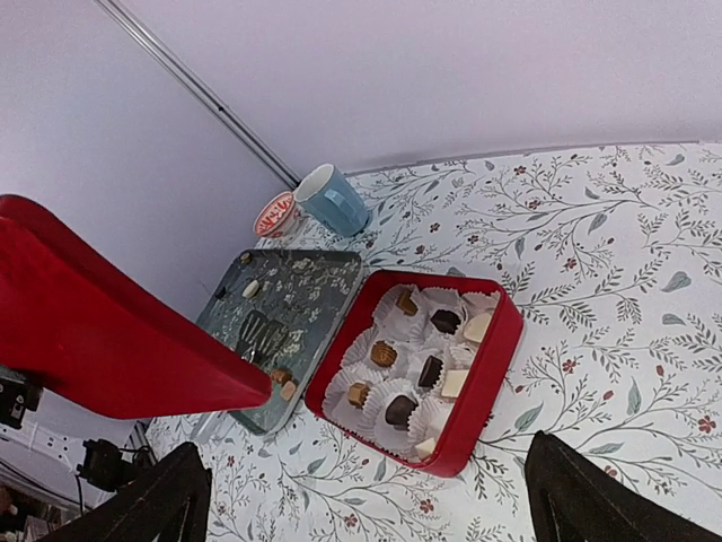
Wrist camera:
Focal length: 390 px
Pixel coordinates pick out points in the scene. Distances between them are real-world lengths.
The straight-line distance between point x=245, y=157 and point x=511, y=27 is 0.721 meters.
Point x=571, y=96 lies at a distance from point x=482, y=45 of about 0.130 meters.
Seen from the camera, point x=245, y=157 lies at a depth of 0.914 meters.
Measured point to point, point x=500, y=360 and point x=251, y=324 are 0.425 meters apart.
Relative to point x=571, y=96, point x=251, y=324 is further back by 0.216 meters.
